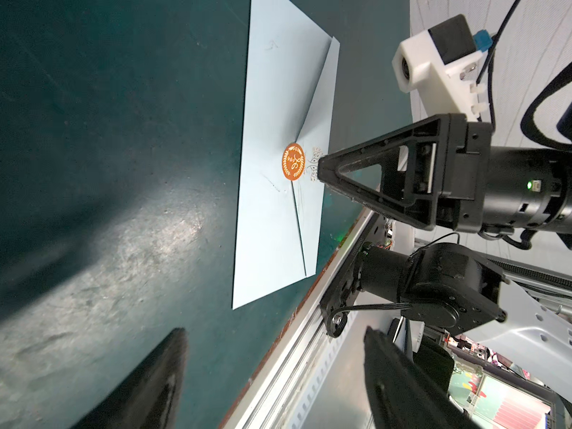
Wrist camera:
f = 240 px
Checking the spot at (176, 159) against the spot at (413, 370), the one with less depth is the spot at (413, 370).
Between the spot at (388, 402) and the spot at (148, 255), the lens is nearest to the spot at (388, 402).
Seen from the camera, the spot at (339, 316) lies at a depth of 32.0 centimetres.
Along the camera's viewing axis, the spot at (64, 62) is 9.2 centimetres out.
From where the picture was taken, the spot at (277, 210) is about 20.8 centimetres away.
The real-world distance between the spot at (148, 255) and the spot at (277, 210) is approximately 10.6 centimetres.
